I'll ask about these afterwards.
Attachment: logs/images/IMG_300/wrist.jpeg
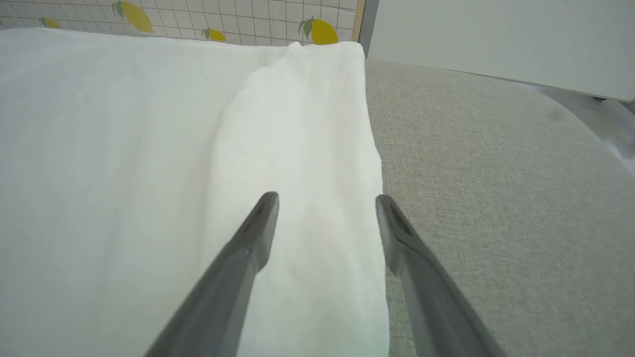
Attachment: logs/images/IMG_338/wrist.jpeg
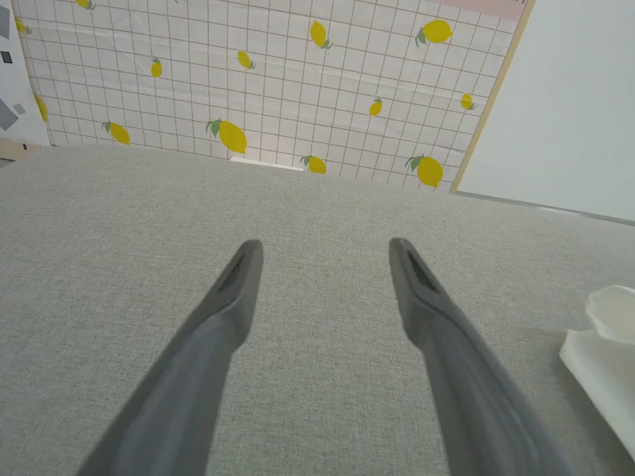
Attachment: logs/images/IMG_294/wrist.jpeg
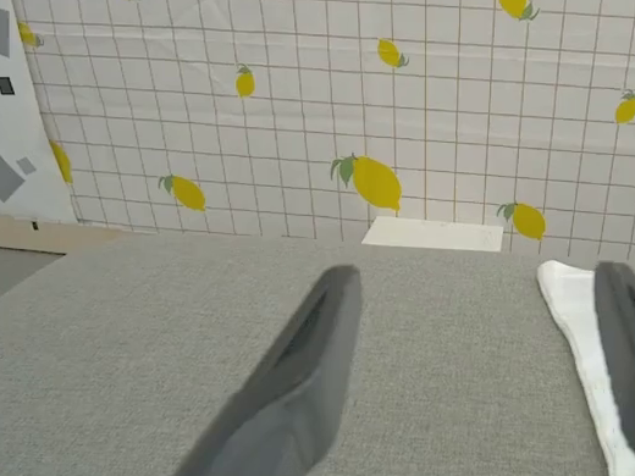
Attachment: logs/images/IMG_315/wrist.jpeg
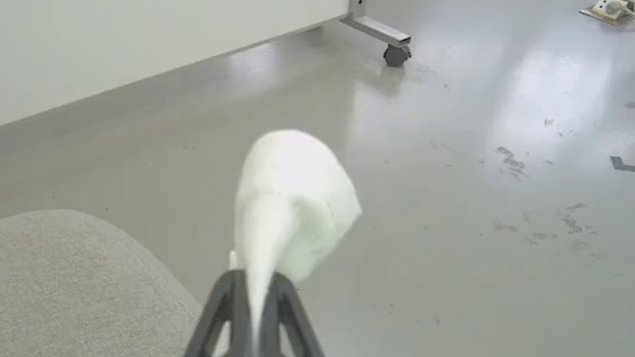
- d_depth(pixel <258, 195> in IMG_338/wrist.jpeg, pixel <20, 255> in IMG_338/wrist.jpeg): 5.0 inches
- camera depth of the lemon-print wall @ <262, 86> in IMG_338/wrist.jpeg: 33.5 inches
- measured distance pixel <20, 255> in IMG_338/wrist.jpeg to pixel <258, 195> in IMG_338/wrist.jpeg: 8.8 inches
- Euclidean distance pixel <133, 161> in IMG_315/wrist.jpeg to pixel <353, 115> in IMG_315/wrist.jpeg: 18.6 inches
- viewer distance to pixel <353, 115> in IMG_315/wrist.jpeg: 48.7 inches
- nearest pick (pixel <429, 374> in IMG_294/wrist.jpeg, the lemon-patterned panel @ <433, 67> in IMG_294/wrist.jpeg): Pixel <429, 374> in IMG_294/wrist.jpeg
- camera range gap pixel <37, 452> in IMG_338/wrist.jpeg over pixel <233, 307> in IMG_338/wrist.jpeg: 2.7 inches
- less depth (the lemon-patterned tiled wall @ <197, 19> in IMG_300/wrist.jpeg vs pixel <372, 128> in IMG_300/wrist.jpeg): Pixel <372, 128> in IMG_300/wrist.jpeg
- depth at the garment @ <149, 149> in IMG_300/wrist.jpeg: 6.1 inches
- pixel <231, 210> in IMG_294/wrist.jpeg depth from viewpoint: 44.7 inches
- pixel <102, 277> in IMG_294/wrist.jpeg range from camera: 19.8 inches
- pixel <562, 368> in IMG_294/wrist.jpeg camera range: 12.9 inches
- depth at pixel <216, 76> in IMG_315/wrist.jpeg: 52.8 inches
